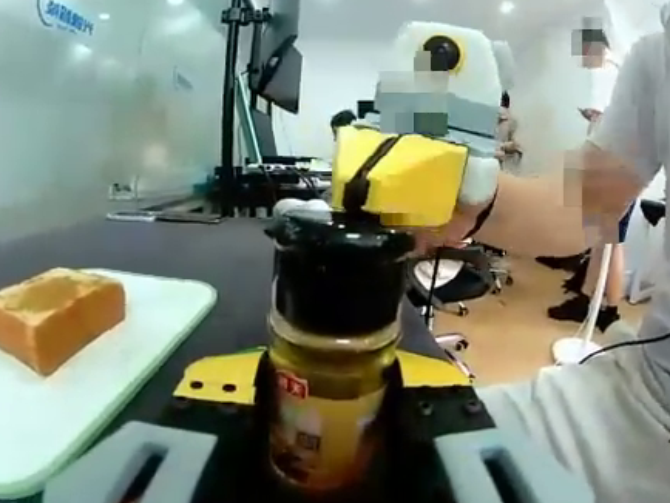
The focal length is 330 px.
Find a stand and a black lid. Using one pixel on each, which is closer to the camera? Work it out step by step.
Stand: at (576, 349), depth ~ 111.8 cm
Black lid: at (340, 267), depth ~ 7.4 cm
Comparison: 7.4 < 111.8
Closer to the camera: black lid
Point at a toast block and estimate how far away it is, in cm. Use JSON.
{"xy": [45, 318], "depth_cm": 13.4}
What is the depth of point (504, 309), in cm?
180.8
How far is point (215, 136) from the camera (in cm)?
186.6
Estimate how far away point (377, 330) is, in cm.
8.0
